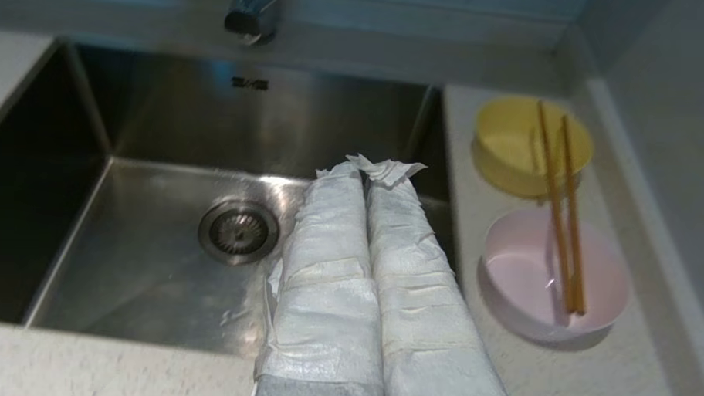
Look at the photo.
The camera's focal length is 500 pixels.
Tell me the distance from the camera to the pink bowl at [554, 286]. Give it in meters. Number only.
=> 0.445
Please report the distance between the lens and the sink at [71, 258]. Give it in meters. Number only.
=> 0.665
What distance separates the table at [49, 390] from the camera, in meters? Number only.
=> 0.346
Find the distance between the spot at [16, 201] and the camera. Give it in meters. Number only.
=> 0.568
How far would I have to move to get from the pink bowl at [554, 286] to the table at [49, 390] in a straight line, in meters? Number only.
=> 0.415
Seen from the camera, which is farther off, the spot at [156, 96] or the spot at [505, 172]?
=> spot at [156, 96]
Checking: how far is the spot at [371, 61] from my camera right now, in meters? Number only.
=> 0.680
